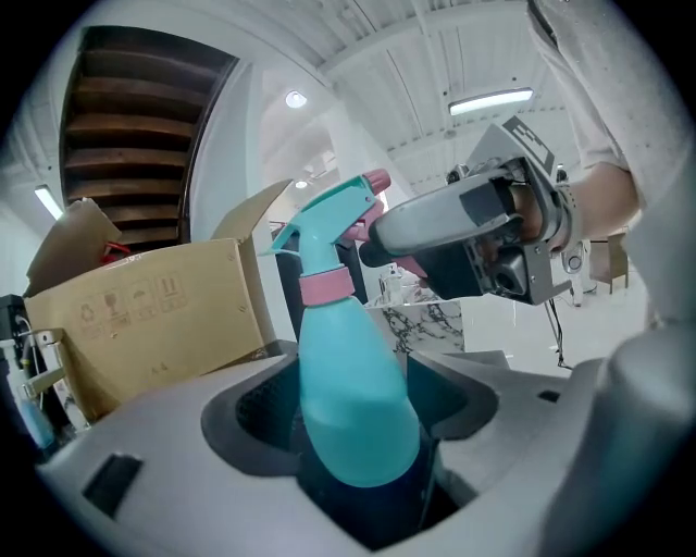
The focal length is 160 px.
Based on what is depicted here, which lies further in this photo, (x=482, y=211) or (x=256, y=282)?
(x=256, y=282)

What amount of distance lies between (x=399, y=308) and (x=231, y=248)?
2.026ft

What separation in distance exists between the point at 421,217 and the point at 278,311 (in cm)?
69.8

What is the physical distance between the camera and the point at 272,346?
0.375 m

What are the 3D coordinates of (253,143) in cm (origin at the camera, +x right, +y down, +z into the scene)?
(-49.2, -67.9, 62.9)

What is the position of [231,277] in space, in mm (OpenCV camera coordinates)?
(-269, 5, 323)

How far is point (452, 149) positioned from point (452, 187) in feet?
12.294

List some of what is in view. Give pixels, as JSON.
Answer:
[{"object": "bottle", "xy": [353, 403]}]

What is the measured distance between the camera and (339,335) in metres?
0.076

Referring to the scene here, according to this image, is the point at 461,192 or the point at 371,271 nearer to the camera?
the point at 461,192

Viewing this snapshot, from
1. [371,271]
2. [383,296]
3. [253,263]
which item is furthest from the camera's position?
[371,271]

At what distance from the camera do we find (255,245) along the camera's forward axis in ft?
2.030

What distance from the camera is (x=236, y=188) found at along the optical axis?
664 mm

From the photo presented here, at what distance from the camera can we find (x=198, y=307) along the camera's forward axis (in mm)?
261

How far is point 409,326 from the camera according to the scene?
65.5 centimetres

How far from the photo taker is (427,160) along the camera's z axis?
2.722m

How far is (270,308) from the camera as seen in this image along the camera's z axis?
2.057ft

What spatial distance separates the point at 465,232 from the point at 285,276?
0.955 metres
